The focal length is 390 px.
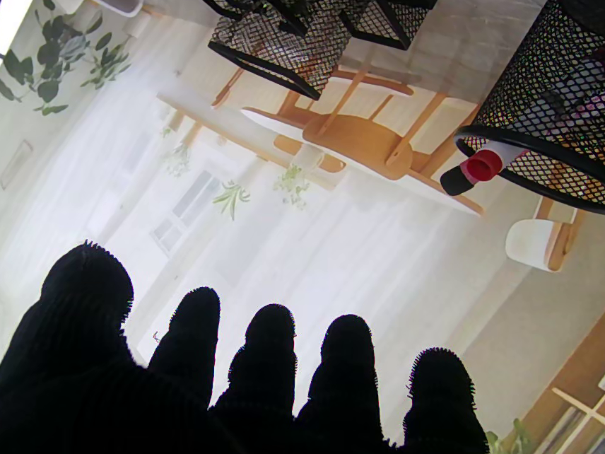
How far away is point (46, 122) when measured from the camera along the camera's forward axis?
93.8cm

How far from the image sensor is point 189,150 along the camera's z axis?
0.709 metres

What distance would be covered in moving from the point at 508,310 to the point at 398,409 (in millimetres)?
141

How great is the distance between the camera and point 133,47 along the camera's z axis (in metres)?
0.873

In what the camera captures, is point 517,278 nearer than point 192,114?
Yes

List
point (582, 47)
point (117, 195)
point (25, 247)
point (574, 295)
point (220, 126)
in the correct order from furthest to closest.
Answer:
1. point (25, 247)
2. point (117, 195)
3. point (220, 126)
4. point (574, 295)
5. point (582, 47)

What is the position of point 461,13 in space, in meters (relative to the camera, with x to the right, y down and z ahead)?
(0.115, -0.157, 0.304)

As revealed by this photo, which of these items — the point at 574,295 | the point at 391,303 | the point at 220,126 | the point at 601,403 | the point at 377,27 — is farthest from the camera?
the point at 220,126

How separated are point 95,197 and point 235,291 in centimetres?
46.4

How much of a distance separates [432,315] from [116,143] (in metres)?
0.720

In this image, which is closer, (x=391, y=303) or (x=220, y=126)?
(x=391, y=303)

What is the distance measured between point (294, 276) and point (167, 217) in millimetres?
295

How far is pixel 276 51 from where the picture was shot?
1.001 ft

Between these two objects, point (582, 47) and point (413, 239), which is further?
point (413, 239)

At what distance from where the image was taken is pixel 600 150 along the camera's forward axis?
187mm

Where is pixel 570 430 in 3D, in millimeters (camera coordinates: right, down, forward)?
(219, 168, 342)

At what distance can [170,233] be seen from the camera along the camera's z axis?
635 millimetres

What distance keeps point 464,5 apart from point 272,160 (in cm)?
33.9

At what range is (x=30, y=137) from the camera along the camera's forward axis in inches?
37.44

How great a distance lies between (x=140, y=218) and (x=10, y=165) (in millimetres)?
567

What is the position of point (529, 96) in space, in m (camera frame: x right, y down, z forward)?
(0.108, -0.063, 0.204)

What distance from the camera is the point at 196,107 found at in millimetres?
734

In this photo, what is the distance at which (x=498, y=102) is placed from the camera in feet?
0.697
